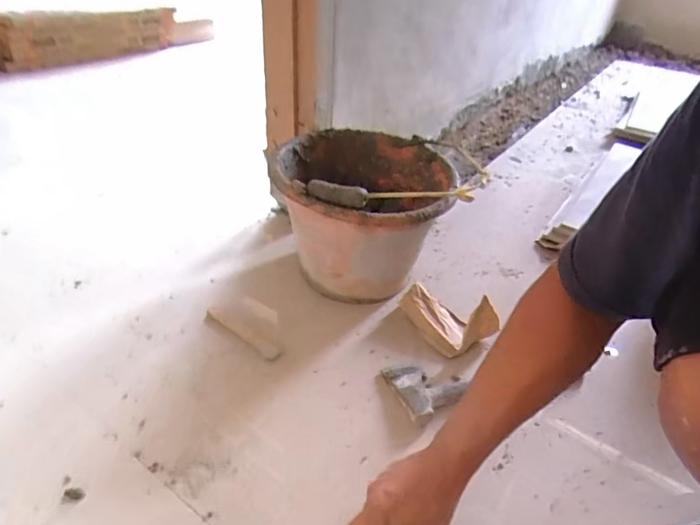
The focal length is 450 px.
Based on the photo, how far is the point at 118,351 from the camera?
615 mm

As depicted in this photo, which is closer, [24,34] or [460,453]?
[460,453]

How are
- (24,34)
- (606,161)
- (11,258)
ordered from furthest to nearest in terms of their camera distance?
1. (24,34)
2. (606,161)
3. (11,258)

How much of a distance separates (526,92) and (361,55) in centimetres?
117.9

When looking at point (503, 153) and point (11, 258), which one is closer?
point (11, 258)

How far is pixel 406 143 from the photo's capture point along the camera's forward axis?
0.772m

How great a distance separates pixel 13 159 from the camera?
172.0 cm

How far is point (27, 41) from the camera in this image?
155.8 cm

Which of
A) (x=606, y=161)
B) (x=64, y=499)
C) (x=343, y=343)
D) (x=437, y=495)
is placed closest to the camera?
(x=437, y=495)

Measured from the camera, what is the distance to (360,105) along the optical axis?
2.998 feet

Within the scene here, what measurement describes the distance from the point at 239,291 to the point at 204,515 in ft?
1.069

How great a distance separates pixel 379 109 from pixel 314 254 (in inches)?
17.46

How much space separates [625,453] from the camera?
1.718 ft

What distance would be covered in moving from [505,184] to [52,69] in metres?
1.601

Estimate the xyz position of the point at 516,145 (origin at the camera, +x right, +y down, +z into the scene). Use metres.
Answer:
(0.483, -0.340, 1.282)

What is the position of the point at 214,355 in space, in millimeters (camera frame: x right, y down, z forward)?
(-180, 124, 608)

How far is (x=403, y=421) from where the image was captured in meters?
0.548

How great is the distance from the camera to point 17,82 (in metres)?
1.573

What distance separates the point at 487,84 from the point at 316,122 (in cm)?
76.9

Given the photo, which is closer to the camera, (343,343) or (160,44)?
(343,343)

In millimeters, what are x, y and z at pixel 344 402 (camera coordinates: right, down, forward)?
(-7, 175, 565)

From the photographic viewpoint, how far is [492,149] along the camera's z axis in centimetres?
130.0

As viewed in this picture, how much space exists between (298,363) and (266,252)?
0.261 metres
